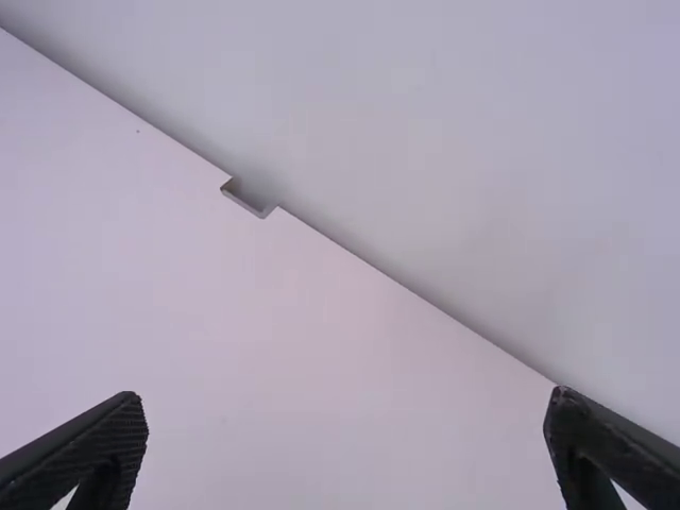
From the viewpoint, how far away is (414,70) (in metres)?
0.353

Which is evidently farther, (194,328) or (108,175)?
(108,175)

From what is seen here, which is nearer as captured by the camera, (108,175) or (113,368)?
(113,368)

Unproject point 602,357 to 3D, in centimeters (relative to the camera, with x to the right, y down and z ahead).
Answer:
(28.7, 10.7, 45.4)

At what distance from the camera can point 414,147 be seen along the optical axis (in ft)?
1.307

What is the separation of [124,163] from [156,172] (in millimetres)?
35

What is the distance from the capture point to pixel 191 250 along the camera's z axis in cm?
42.7

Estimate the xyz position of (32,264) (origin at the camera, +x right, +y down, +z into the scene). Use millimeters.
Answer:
(-272, 4, 364)

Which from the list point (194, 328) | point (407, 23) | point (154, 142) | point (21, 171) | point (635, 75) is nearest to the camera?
point (635, 75)

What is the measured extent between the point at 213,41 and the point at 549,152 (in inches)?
13.55

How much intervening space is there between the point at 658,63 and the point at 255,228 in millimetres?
379

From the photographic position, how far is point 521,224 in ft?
1.308

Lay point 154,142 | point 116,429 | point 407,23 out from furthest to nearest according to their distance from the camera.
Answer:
point 154,142
point 407,23
point 116,429

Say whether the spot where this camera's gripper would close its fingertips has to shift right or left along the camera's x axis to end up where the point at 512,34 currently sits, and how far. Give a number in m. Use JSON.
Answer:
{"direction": "right", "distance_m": 0.126}

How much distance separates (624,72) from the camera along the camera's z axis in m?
0.290

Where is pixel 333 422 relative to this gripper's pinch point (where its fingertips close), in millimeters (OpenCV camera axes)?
(-8, 111, 278)

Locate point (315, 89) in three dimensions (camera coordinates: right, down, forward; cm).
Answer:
(-2.6, -16.7, 40.8)

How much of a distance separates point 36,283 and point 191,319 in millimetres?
132

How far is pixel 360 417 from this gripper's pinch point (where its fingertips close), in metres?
0.311

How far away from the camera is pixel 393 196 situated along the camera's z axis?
0.444m

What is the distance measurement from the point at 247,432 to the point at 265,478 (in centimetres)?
3.8

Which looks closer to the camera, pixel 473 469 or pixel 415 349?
pixel 473 469

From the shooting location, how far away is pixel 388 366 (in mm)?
426

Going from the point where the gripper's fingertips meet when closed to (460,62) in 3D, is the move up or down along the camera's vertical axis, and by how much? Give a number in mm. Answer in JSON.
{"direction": "up", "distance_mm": 194}

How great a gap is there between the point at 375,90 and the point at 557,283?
262mm

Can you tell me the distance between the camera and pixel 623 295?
0.397 meters

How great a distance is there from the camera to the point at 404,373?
427 millimetres
